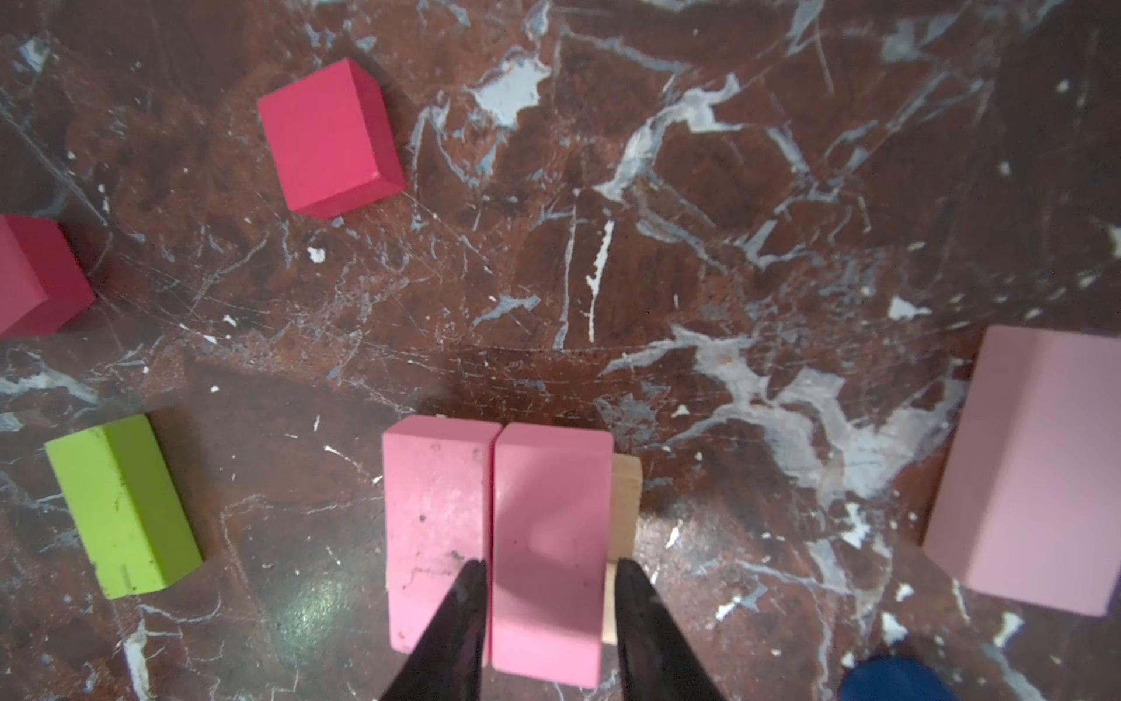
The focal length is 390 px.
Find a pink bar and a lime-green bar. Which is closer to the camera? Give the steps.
Pink bar: pixel (550, 463), depth ≈ 9.5 cm
Lime-green bar: pixel (107, 461), depth ≈ 14.0 cm
Depths: 9.5 < 14.0
Closer: pink bar
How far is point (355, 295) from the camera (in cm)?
13.0
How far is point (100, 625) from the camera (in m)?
0.175
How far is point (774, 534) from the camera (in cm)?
11.7
